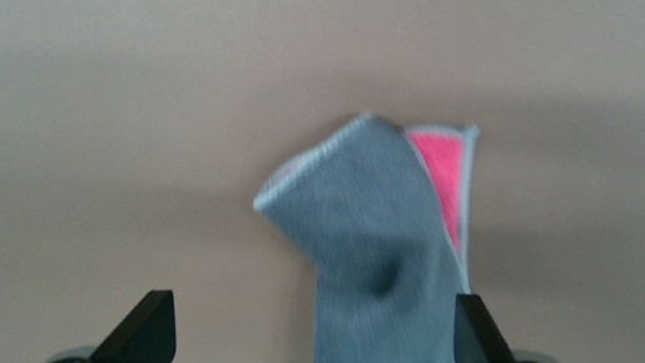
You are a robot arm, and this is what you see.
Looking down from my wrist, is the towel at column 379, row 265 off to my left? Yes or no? no
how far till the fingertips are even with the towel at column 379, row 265 3.8in
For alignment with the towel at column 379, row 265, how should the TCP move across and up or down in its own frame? right by 1.1in; down by 1.0in
